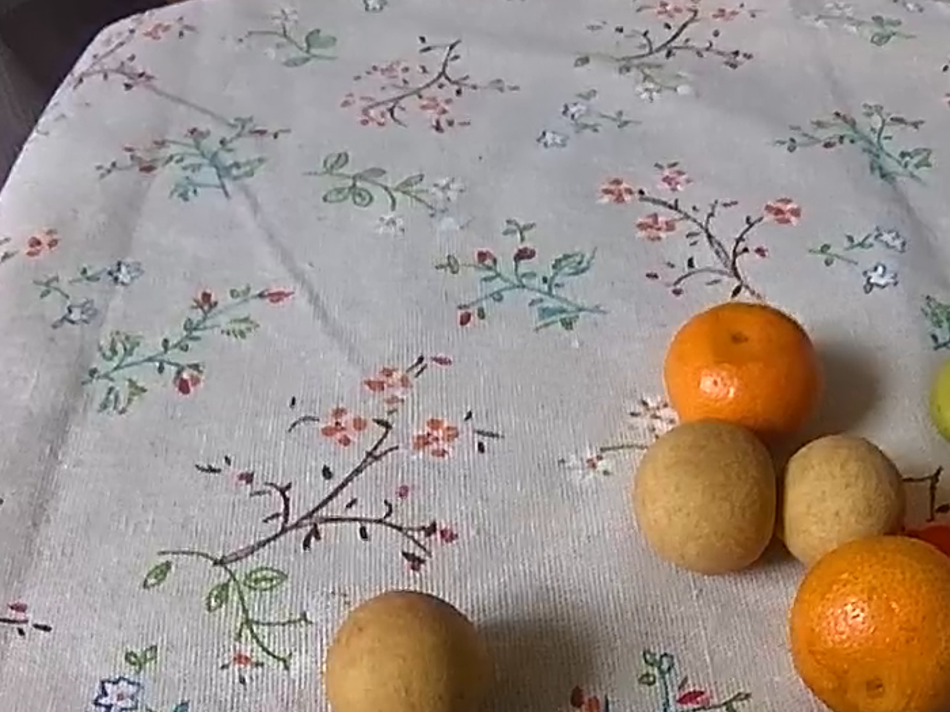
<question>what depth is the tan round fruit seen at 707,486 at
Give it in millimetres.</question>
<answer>Approximately 178 millimetres.</answer>
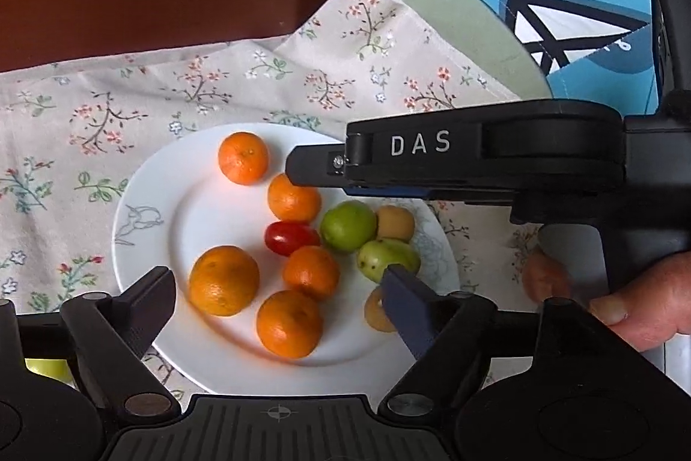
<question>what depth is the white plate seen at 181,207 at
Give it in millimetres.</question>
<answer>Approximately 254 millimetres.</answer>
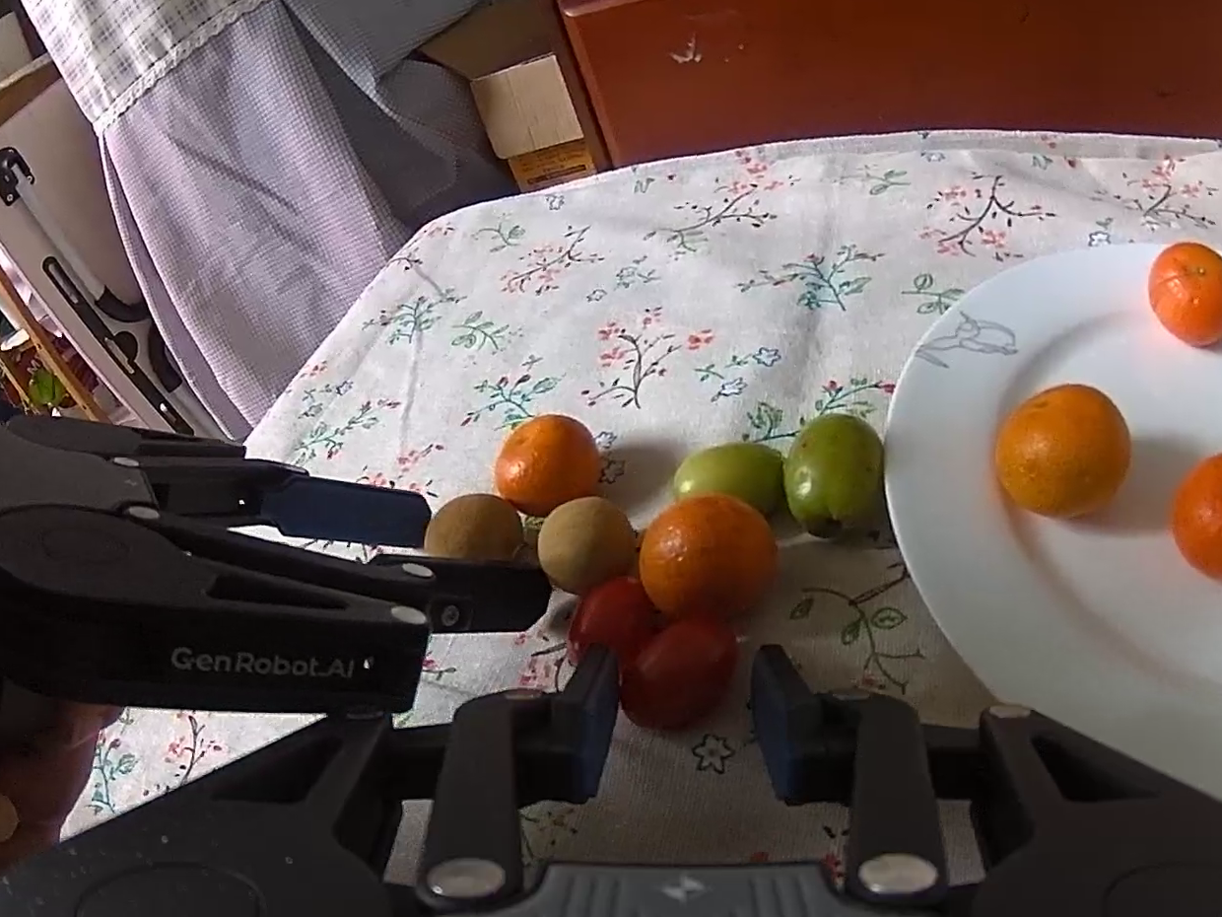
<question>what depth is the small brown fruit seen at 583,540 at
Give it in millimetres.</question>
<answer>Approximately 187 millimetres.</answer>
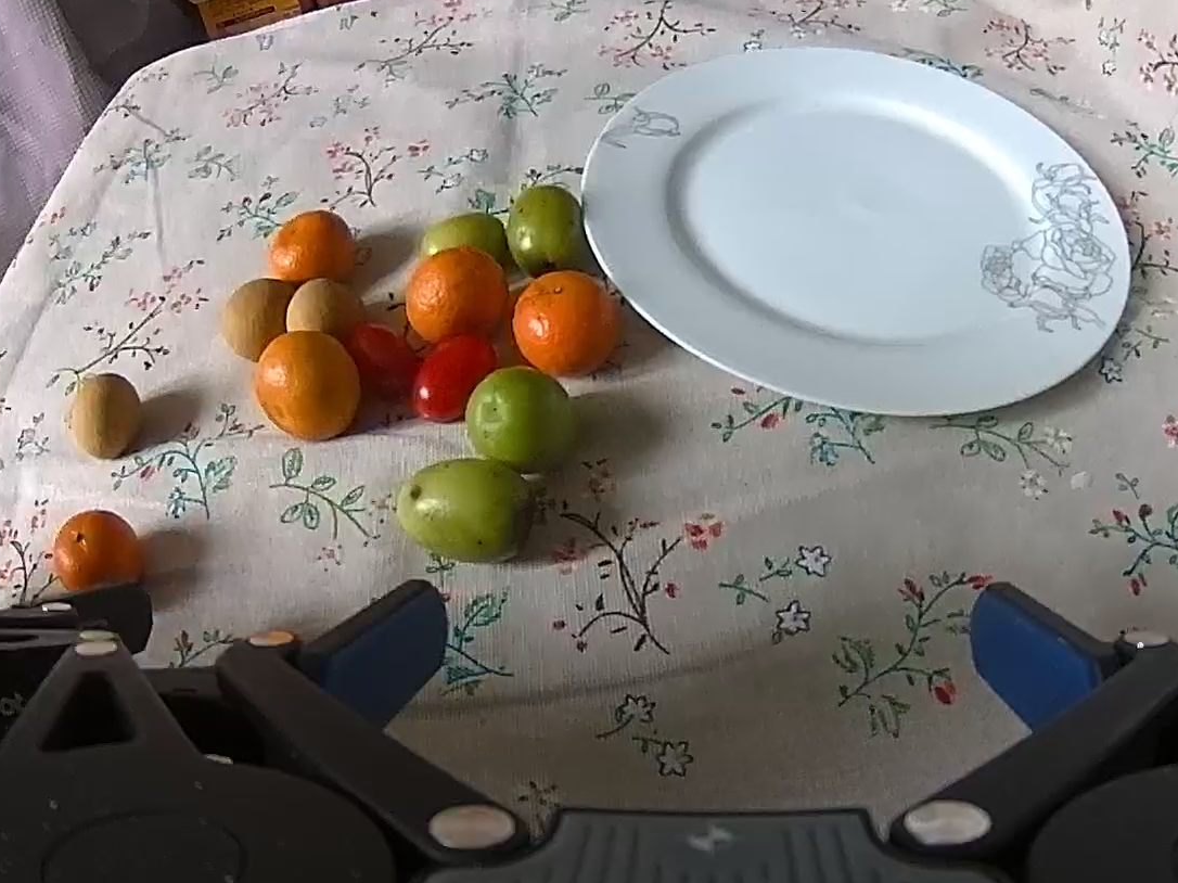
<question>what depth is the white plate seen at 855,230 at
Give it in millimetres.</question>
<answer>Approximately 287 millimetres.</answer>
